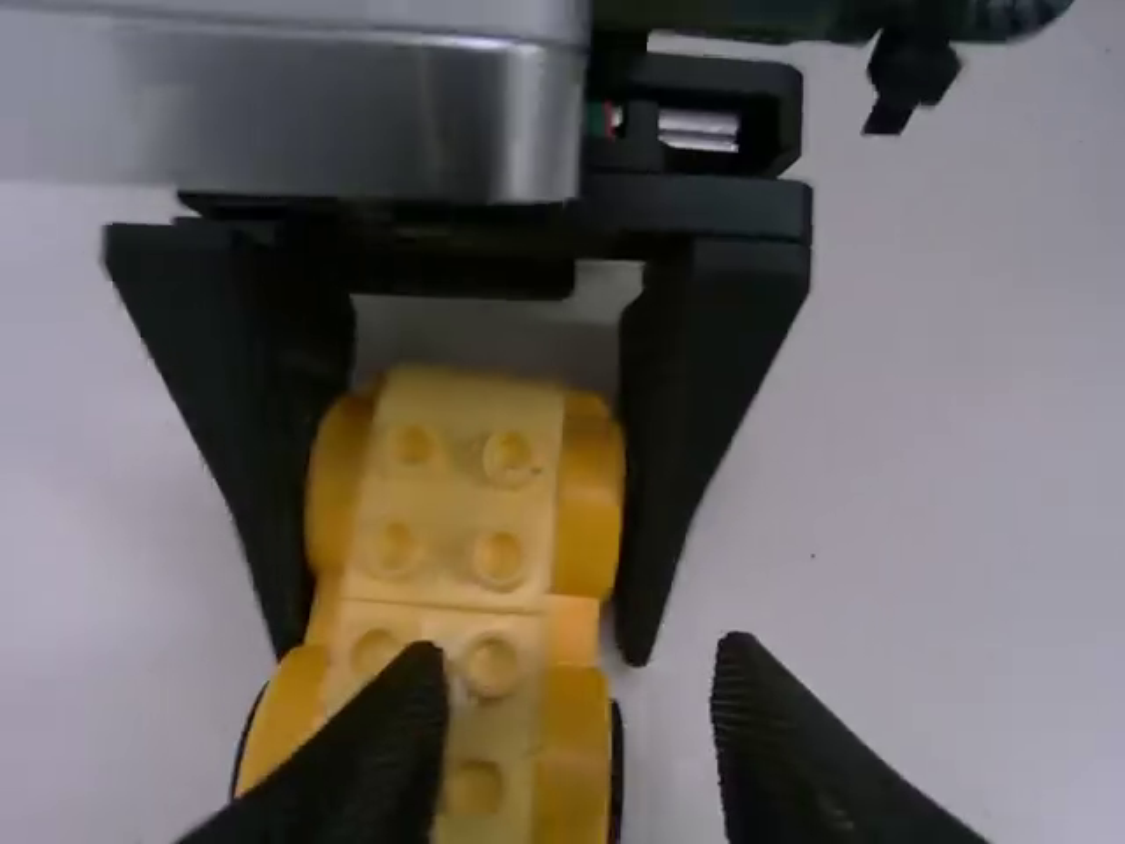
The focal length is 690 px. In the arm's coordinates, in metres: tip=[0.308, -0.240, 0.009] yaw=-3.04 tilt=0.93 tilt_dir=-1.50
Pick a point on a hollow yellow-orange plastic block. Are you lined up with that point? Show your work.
Hollow yellow-orange plastic block: at (463, 505)
Spot straight below the gripper: (579, 686)
Offset right in the image ≈ -0.018 m
Offset up in the image ≈ 0.026 m
Image right, in the arm's axes = (cos(yaw), sin(yaw)) = (cos(-3.04), sin(-3.04)) = (-0.995, -0.101)
Image up, in the arm's axes = (-sin(yaw), cos(yaw)) = (0.101, -0.995)
Move = offset right × image right + offset up × image up = -0.018 × (-0.995, -0.101) + 0.026 × (0.101, -0.995) = (0.021, -0.024) m
Goal = tip + move = (0.308, -0.240) + (0.021, -0.024) = (0.329, -0.264) m
Length of the move = √(0.021² + (-0.024)²) = 0.032 m
Lined up (within 0.02 m)? 0.032 ≥ 0.02, so no
